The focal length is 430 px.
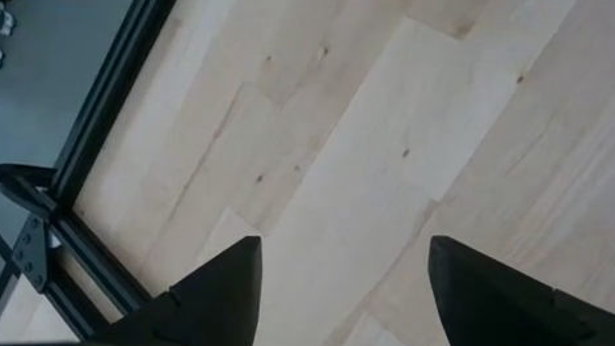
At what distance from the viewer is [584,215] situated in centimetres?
24.4

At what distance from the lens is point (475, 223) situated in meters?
0.270

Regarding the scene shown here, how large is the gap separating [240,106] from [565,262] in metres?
0.261

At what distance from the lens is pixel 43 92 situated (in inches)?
74.70

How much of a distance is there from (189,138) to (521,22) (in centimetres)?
27.3

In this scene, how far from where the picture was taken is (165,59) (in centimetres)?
40.1

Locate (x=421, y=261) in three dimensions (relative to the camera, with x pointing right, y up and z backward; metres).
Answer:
(0.076, -0.059, -0.282)

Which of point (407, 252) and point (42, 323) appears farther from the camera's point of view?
point (42, 323)

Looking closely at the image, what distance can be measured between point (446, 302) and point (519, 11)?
0.803 feet

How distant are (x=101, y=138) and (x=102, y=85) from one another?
0.170ft

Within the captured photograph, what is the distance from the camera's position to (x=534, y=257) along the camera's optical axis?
0.832 feet

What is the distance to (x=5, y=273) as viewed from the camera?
1.887 m

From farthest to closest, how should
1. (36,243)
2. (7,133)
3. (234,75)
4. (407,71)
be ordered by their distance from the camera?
(7,133), (36,243), (234,75), (407,71)

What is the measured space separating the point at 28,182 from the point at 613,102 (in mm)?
503

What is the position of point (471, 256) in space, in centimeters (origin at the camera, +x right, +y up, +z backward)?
(3.6, -1.8, -9.1)

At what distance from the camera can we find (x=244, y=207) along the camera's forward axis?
0.348 metres

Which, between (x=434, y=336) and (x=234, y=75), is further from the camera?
(x=234, y=75)

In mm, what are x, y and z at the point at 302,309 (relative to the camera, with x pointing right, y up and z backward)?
(-4, -103, -316)

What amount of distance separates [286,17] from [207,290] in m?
0.311

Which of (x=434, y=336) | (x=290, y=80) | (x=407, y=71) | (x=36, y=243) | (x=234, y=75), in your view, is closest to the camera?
(x=434, y=336)

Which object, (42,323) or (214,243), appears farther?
(42,323)

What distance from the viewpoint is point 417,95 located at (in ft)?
0.967

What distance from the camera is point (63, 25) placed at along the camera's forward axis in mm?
1892
